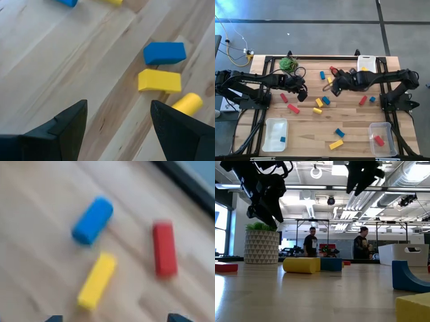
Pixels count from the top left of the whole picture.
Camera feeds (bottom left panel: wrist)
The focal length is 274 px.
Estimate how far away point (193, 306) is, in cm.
37.1
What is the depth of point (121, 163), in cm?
42.5
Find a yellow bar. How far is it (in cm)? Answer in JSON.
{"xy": [96, 281], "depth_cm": 33.7}
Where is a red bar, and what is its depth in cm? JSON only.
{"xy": [163, 249], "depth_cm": 37.1}
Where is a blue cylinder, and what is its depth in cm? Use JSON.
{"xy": [92, 219], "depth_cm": 35.4}
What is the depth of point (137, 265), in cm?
37.6
